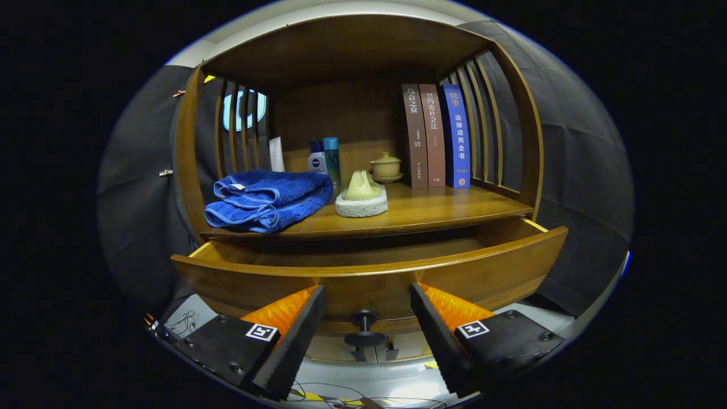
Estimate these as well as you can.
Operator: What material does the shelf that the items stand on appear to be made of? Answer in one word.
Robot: Wood
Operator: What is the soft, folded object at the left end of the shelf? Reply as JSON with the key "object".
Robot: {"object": "blue towel"}
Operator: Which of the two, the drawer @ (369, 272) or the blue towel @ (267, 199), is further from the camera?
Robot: the blue towel
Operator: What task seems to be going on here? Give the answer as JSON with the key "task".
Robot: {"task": "opening or closing a drawer"}
